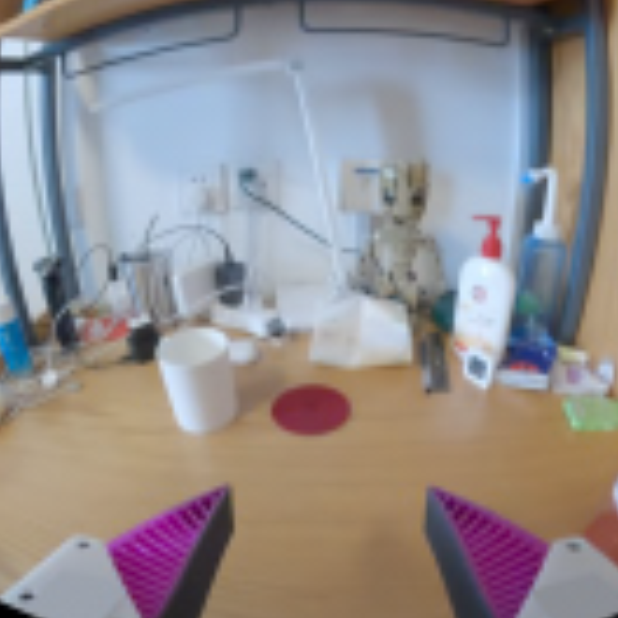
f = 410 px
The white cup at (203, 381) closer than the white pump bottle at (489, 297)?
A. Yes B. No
A
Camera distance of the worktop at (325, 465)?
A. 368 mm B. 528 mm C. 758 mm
A
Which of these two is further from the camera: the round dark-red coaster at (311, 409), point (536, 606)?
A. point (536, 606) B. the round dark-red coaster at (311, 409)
B
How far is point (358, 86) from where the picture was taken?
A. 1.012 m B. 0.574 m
B
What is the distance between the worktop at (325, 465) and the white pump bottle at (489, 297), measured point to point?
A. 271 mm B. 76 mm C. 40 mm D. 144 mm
A
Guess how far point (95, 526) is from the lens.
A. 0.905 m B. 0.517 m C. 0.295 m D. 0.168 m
C
